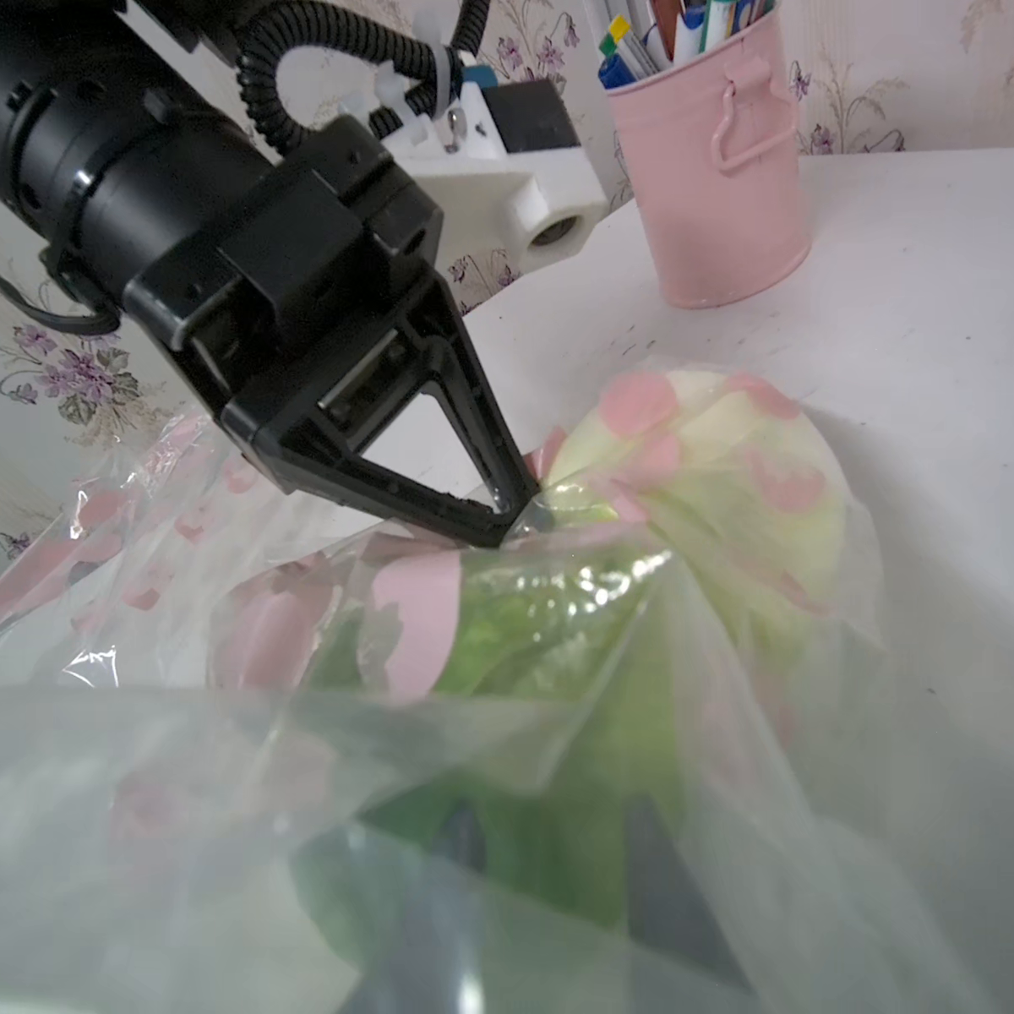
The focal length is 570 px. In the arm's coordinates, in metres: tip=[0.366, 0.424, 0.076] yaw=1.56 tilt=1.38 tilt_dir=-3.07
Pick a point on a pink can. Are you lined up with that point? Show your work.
Pink can: at (705, 121)
Spot straight below the gripper: (657, 952)
Offset right in the image ≈ 0.094 m
Offset up in the image ≈ 0.289 m
Image right, in the arm's axes = (cos(yaw), sin(yaw)) = (cos(1.56), sin(1.56)) = (0.011, 1.000)
Image up, in the arm's axes = (-sin(yaw), cos(yaw)) = (-1.000, 0.011)
Move = offset right · image right + offset up · image up = 0.094 · (0.011, 1.000) + 0.289 · (-1.000, 0.011) = (-0.288, 0.097) m
New position = tip + move = (0.366, 0.424) + (-0.288, 0.097) = (0.078, 0.521) m
Length of the move = √((-0.288)² + 0.097²) = 0.304 m
Lined up (within 0.02 m)? 0.304 ≥ 0.02, so no
